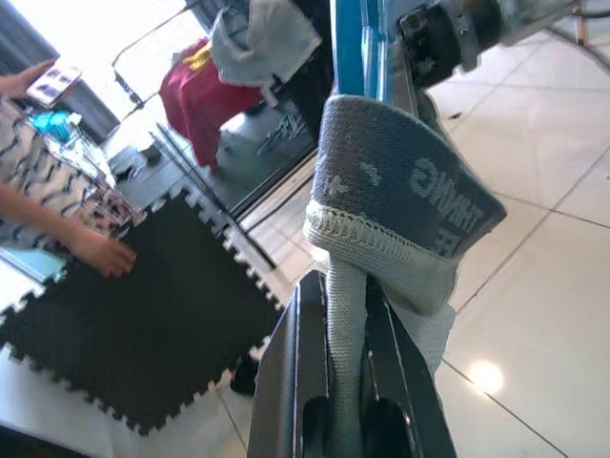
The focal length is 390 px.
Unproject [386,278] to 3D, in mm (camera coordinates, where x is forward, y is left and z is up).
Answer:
(83, -17, -11)

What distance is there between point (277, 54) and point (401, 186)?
50.60 inches

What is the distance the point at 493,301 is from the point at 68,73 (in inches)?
52.25

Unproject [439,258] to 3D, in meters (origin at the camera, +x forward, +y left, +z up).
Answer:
(0.102, -0.035, -0.008)

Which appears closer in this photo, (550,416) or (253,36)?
(550,416)

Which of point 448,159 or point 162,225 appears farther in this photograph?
point 162,225

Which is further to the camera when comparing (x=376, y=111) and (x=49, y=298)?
(x=49, y=298)

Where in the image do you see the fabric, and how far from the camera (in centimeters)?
(345, 316), 7.5 centimeters

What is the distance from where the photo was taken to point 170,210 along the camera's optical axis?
3.083ft

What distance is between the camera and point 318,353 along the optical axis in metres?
0.07

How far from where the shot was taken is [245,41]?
1.25m

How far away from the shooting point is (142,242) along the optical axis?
94.0 centimetres

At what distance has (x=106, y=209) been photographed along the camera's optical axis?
1.02 meters

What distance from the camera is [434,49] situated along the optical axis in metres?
0.32

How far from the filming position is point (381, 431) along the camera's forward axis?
6.7 cm

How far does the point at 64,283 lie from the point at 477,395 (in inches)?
39.72

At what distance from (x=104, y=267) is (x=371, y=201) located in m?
0.94

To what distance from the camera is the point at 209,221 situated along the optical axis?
993mm
